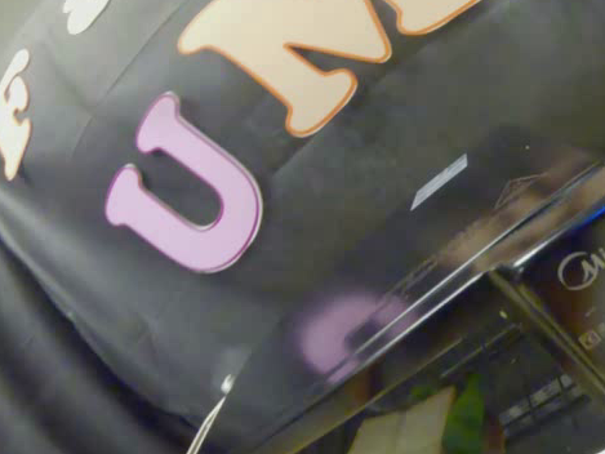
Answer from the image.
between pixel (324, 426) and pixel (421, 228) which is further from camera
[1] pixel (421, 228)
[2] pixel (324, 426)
1
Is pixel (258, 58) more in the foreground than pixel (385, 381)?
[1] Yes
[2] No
2
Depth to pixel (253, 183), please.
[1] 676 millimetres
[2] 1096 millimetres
1
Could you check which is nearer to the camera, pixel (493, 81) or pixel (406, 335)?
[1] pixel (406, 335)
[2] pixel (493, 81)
1
